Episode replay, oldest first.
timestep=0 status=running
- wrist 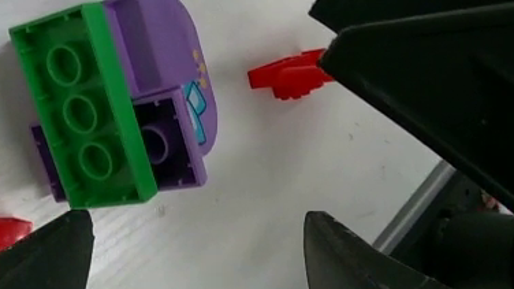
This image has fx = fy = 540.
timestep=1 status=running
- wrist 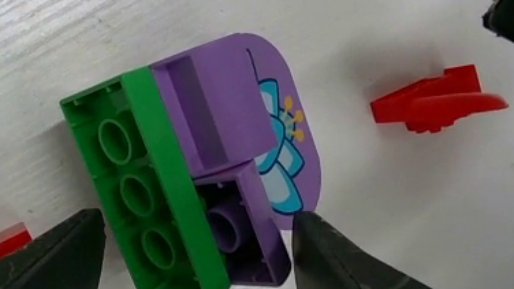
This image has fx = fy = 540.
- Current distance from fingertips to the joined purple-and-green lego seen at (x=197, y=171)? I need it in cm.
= 1.7
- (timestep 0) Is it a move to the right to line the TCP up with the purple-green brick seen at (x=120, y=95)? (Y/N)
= N.
